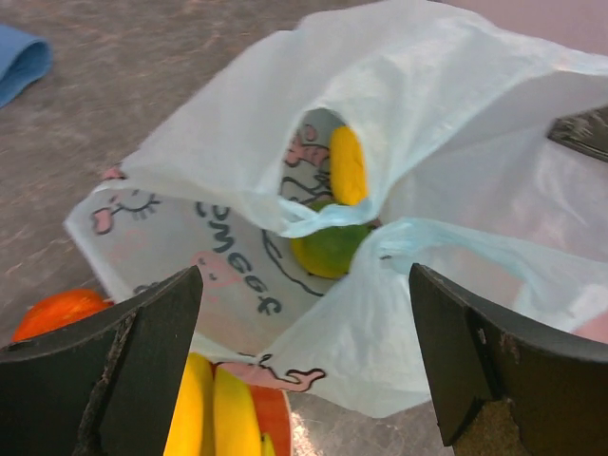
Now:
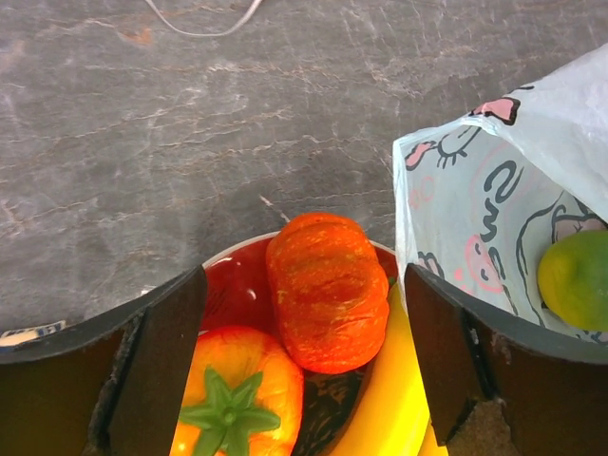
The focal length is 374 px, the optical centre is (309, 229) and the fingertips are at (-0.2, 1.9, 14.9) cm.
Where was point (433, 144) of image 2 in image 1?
[112, 209]
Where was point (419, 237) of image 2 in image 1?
[136, 277]
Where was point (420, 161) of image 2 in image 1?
[113, 223]
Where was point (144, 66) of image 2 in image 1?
out of view
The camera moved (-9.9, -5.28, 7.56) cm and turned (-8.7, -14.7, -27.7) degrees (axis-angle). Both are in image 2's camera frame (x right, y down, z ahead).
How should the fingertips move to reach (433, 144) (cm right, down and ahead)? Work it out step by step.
Same point in image 1: (112, 209)
Lens distortion: small
Without the rotation = (112, 209) rotated by (8.7, 14.7, 27.7) degrees = (257, 94)
Parallax in x = 257 - 433 = -176 px
Pixels from centre = 257 - 309 = -52 px
Depth = (focal length * move right - pixels from centre * move ahead) / parallax = (374 * (-9.9) - (-52) * 7.56) / (-176) = (-3702.6 - (-393.12)) / (-176) = -3309.48 / (-176) = 18.8 cm
Right of the camera = (x - centre x) * depth / focal length = (433 - 309) * 18.8 / 374 = 6.2 cm
Down from the camera = (y - centre y) * depth / focal length = (144 - 229) * 18.8 / 374 = -4.3 cm
From the fingertips = (right, down, depth) - fingertips = (6.2, -4.3, 18.8) - (-0.2, 1.9, 14.9) = (6.4, -6.2, 3.9) cm
Would closing now pinch that exact spot? no
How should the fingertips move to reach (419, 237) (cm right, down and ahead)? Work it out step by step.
Same point in image 1: (136, 277)
Lens distortion: small
Without the rotation = (136, 277) rotated by (8.7, 14.7, 27.7) degrees = (249, 163)
Parallax in x = 249 - 419 = -170 px
Pixels from centre = 249 - 309 = -60 px
Depth = (focal length * move right - pixels from centre * move ahead) / parallax = (374 * (-9.9) - (-60) * 7.56) / (-170) = (-3702.6 - (-453.6)) / (-170) = -3249 / (-170) = 19.1 cm
Right of the camera = (x - centre x) * depth / focal length = (419 - 309) * 19.1 / 374 = 5.6 cm
Down from the camera = (y - centre y) * depth / focal length = (237 - 229) * 19.1 / 374 = 0.4 cm
From the fingertips = (right, down, depth) - fingertips = (5.6, 0.4, 19.1) - (-0.2, 1.9, 14.9) = (5.8, -1.5, 4.2) cm
Would closing now pinch that exact spot? no
